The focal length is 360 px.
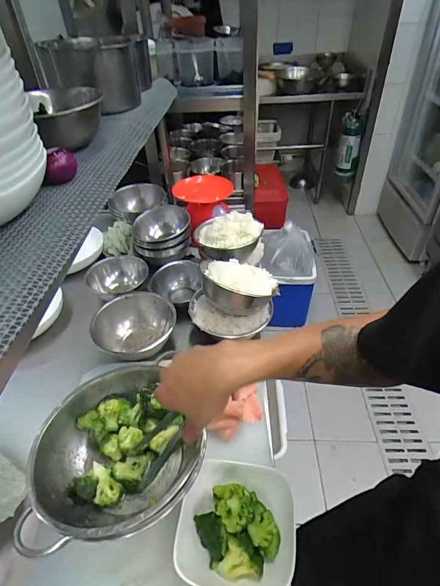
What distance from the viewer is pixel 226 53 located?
1081 mm

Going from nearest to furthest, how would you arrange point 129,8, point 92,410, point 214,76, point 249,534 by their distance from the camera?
1. point 249,534
2. point 92,410
3. point 129,8
4. point 214,76

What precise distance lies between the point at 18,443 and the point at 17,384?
0.117m

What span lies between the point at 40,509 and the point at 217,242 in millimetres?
608

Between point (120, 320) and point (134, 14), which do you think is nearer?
point (120, 320)

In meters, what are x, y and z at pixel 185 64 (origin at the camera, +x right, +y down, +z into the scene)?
(-0.110, -0.728, 1.142)

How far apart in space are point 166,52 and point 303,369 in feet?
3.755

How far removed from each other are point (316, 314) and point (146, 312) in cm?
151.1

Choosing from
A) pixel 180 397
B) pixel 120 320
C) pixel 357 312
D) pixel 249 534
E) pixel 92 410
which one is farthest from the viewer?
pixel 357 312

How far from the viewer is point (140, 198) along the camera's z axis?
117.1 centimetres

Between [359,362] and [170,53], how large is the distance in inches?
44.15

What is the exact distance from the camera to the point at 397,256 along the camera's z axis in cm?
247.1

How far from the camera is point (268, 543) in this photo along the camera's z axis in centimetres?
46.2

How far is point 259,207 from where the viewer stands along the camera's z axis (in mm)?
2230

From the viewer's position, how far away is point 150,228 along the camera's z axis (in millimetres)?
989

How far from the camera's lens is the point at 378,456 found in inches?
58.96

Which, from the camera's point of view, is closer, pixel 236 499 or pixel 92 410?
pixel 236 499

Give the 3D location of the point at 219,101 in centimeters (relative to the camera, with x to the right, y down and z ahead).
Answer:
(-0.3, -59.5, 111.8)

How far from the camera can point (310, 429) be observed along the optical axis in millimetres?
1521

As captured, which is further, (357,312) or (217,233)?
(357,312)

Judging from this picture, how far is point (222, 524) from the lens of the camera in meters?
0.461

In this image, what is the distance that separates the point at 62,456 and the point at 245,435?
11.13 inches

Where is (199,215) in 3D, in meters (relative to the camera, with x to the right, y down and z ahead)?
(-0.061, -0.228, 1.052)
